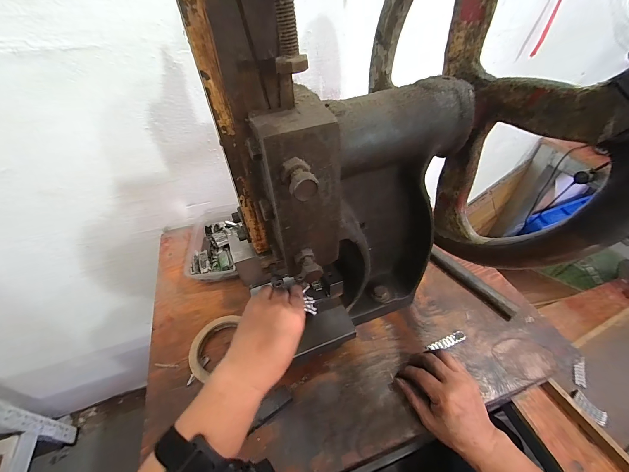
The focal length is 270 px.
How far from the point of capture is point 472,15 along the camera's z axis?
0.256 metres

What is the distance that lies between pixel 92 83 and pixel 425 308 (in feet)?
2.044

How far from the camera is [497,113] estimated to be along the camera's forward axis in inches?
10.33

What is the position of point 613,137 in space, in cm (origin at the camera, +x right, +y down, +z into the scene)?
(20.7, -6.8, 18.9)

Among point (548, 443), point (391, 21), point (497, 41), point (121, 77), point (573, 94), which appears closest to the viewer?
point (573, 94)

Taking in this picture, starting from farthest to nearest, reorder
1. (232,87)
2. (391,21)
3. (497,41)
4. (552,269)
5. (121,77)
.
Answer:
1. (552,269)
2. (497,41)
3. (121,77)
4. (391,21)
5. (232,87)

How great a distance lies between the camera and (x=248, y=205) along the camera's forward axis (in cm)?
24.5

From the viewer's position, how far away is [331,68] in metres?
0.510

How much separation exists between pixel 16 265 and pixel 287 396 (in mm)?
768

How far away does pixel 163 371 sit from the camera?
0.392 meters

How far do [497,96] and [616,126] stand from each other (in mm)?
97

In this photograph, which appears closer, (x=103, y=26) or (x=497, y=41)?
(x=103, y=26)

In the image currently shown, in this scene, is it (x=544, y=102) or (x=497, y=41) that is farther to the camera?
(x=497, y=41)

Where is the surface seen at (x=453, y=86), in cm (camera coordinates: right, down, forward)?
(13.1, -14.1, 25.6)

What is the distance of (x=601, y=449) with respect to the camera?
1.587 feet

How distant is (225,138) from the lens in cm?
19.9

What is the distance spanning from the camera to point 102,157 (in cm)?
47.1

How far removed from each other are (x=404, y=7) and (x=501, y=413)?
794 millimetres

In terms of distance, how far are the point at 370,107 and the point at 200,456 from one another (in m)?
0.325

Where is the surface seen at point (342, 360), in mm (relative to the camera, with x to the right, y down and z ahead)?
(42, 184, 403)

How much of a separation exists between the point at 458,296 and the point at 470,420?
20.4cm

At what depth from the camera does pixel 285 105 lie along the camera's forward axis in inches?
7.30

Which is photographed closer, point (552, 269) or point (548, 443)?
point (548, 443)
